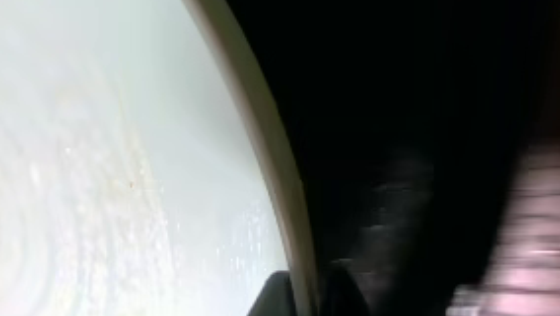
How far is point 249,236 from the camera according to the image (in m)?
0.115

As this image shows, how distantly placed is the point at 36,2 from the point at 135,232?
0.048 m

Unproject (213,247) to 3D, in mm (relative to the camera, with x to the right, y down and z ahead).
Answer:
(-12, 16, 121)

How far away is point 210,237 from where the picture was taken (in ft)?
0.396

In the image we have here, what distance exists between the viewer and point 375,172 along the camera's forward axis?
4.68 inches

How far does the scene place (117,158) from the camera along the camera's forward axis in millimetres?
125

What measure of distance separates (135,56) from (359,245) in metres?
0.055

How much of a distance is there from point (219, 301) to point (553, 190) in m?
0.064

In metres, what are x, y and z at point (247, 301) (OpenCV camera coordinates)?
(-0.006, 0.026, 0.121)

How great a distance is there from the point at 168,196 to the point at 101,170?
1.6cm

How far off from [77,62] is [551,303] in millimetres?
97

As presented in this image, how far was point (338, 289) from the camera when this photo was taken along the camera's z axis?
0.281ft

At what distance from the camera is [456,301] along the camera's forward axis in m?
0.122

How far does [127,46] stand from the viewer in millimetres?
115

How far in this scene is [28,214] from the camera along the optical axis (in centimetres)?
14.2

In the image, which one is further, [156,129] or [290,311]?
[156,129]

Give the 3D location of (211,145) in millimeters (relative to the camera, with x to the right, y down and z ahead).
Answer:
(-12, -3, 113)

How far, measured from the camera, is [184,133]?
4.55 inches
